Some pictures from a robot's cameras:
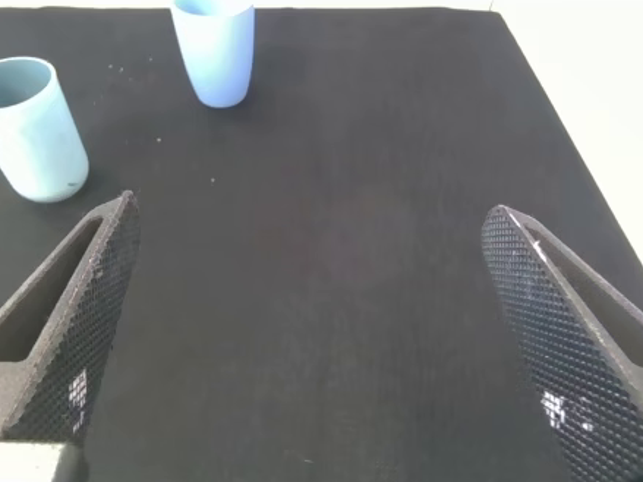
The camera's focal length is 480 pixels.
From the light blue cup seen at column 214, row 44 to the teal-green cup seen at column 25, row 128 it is 0.19 m.
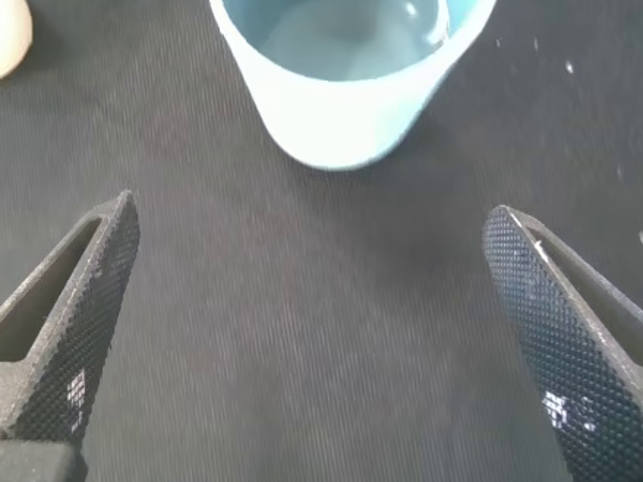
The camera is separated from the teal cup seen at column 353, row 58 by 0.21 m.
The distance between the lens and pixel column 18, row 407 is 0.07 m.
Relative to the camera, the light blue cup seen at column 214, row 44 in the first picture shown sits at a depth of 0.45 m.
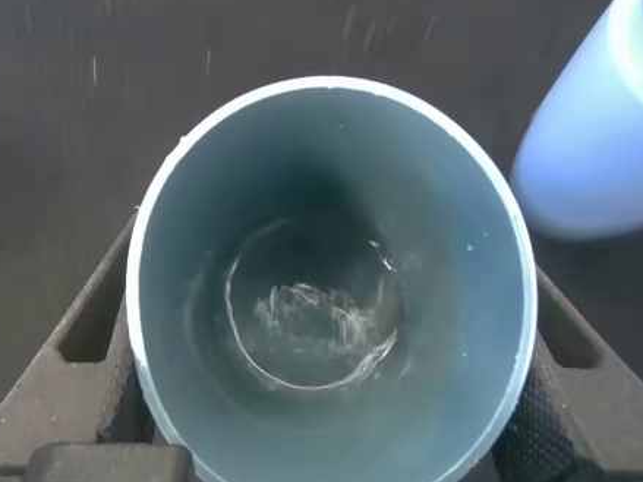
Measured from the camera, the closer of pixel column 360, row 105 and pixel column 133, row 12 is pixel column 360, row 105.
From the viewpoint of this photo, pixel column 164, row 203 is 0.09 m away.
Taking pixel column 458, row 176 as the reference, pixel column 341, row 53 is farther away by 0.16 m.
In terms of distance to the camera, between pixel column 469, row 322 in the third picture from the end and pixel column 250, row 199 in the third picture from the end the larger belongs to pixel column 250, row 199 in the third picture from the end.
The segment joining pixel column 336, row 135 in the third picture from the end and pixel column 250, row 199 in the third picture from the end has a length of 0.12 m.
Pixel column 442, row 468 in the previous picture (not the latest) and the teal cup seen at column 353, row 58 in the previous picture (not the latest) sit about 0.18 m from each other.
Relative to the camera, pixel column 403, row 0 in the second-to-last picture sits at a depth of 0.21 m.
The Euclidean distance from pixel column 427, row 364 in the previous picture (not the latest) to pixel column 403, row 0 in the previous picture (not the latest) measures 0.16 m.
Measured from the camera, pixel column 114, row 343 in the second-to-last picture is 0.21 m away.
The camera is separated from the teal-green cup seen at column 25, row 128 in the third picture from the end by 0.35 m.
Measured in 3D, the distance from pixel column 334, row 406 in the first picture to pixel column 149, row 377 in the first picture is 0.14 m.
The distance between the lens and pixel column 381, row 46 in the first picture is 0.61 m.
